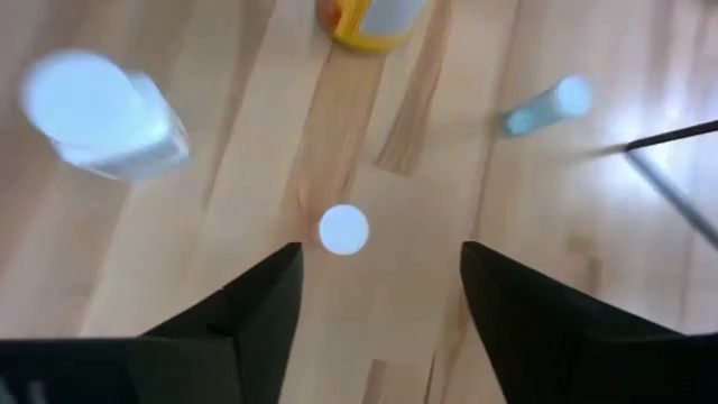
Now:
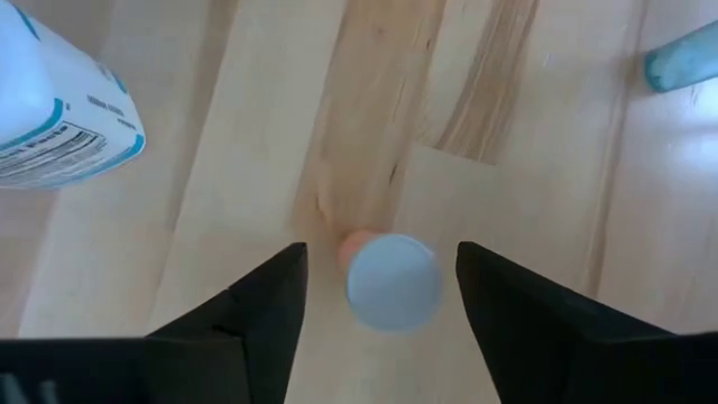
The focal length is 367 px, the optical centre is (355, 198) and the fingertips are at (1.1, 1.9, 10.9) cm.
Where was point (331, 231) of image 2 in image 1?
[307, 215]
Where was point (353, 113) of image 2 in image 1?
[322, 141]
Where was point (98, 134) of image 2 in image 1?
[178, 147]
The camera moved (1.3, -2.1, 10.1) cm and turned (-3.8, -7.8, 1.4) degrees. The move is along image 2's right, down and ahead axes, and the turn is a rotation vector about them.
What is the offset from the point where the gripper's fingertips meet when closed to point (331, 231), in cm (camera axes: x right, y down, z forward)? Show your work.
In image 1: (307, 215)
Lens distortion: small
With the camera's turn undone = (307, 215) rotated by (3.8, 7.8, -1.4) degrees = (357, 191)
Parallax in y = 191 − 231 = -40 px
Pixels from centre = 191 − 198 = -7 px
Depth = (focal length × move down − pixels from centre × move ahead) / parallax = (367 × (-2.1) − (-7) × 10.1) / (-40) = (-770.7 − (-70.7)) / (-40) = -700 / (-40) = 17.5 cm
Right of the camera = (x − centre x) × depth / focal length = (331 − 355) × 17.5 / 367 = -1.1 cm
Down from the camera = (y − centre y) × depth / focal length = (231 − 198) × 17.5 / 367 = 1.6 cm
From the fingertips = (right, down, depth) − fingertips = (-1.1, 1.6, 17.5) − (1.1, 1.9, 10.9) = (-2.2, -0.3, 6.6) cm
Would closing now pinch that exact spot? no
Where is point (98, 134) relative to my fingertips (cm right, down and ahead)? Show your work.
In image 1: (178, 147)
Lens distortion: small
With the camera's turn undone = (178, 147) rotated by (3.8, 7.8, -1.4) degrees = (233, 129)
Parallax in x = 233 − 98 = 135 px
Pixels from centre = 233 − 355 = -122 px
Depth = (focal length × move right − pixels from centre × move ahead) / parallax = (367 × 1.3 − (-122) × 10.1) / 135 = (477.1 − (-1232.2)) / 135 = 1709.3 / 135 = 12.7 cm
Right of the camera = (x − centre x) × depth / focal length = (98 − 355) × 12.7 / 367 = -8.9 cm
Down from the camera = (y − centre y) × depth / focal length = (134 − 198) × 12.7 / 367 = -2.2 cm
From the fingertips = (right, down, depth) − fingertips = (-8.9, -2.2, 12.7) − (1.1, 1.9, 10.9) = (-10.0, -4.1, 1.8) cm
Would closing now pinch that exact spot? no
